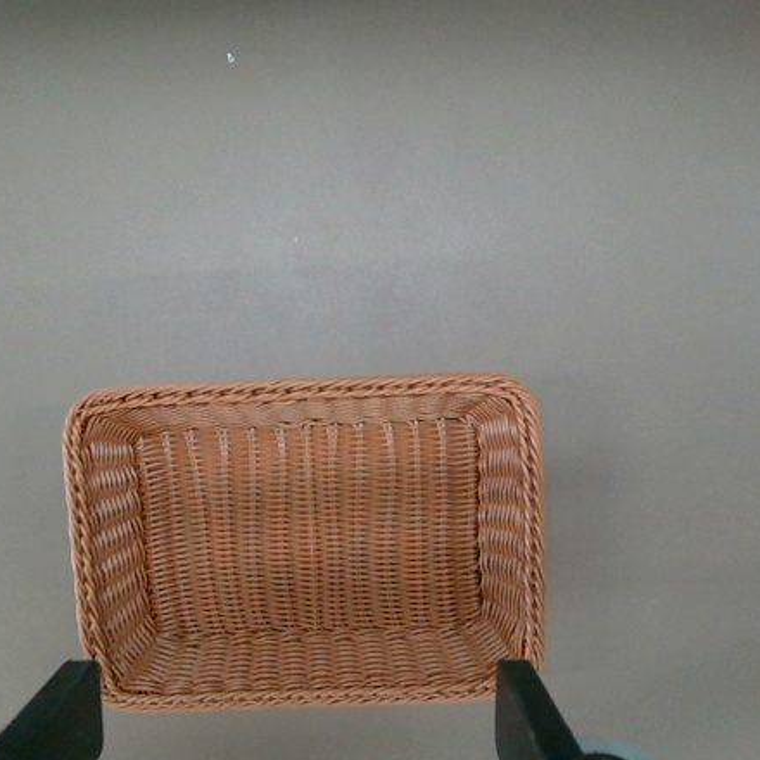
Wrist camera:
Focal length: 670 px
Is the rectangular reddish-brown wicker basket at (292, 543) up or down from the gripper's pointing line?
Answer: down
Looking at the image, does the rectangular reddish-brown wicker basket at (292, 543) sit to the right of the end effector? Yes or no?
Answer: no
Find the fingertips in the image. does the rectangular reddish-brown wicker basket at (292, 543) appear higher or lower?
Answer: higher
